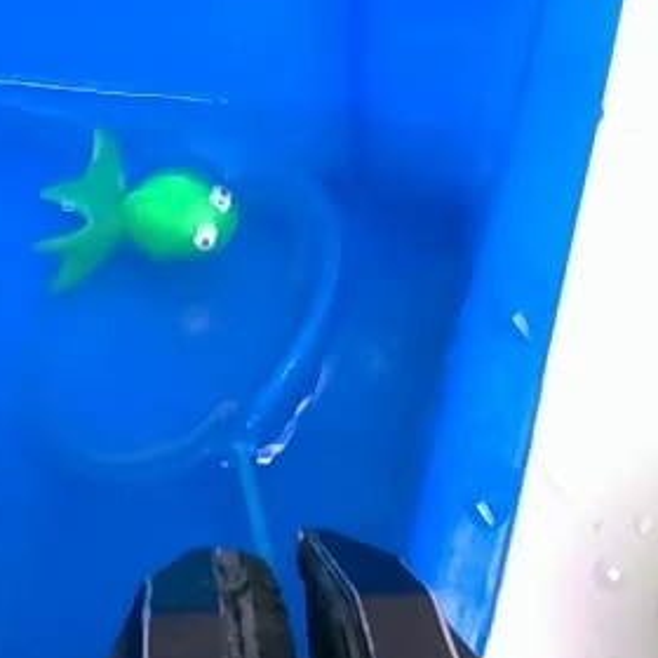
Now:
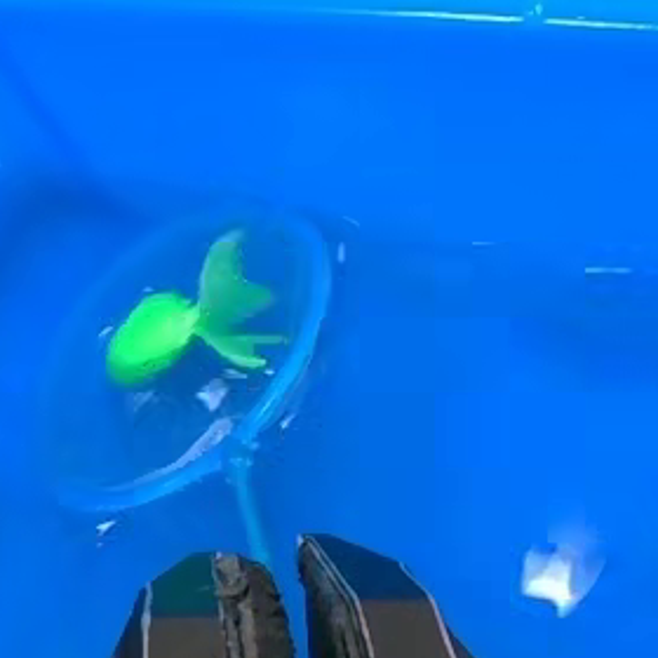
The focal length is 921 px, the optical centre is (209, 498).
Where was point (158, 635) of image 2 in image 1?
on the gripper
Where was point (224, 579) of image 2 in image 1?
on the gripper
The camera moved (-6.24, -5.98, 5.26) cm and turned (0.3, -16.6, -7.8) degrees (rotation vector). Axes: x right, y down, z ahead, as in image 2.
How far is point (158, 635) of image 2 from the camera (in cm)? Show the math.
Match in image 1: it moves with the camera, so can't triangulate
Estimated depth ≈ 7.2 cm
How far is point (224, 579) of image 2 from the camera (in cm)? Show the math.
Match in image 1: it moves with the camera, so can't triangulate
Estimated depth ≈ 8.2 cm
